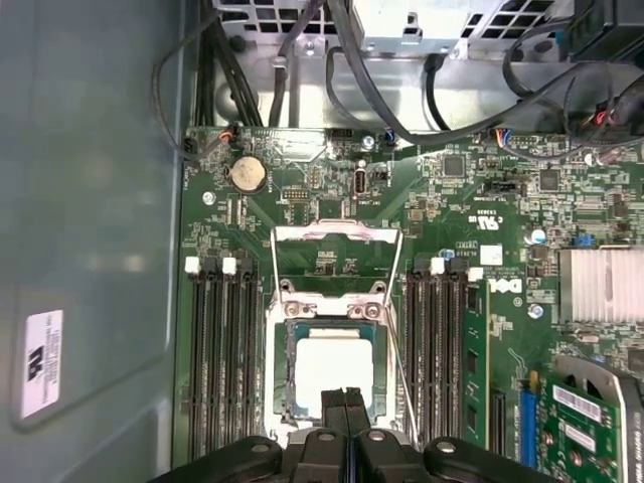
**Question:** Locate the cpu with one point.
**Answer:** (327, 371)

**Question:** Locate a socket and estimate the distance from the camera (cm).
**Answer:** (283, 356), 23.0 centimeters

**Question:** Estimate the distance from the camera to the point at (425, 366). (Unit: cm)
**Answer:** Roughly 22.9 centimeters.

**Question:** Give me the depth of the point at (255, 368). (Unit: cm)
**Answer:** Roughly 23.0 centimeters.

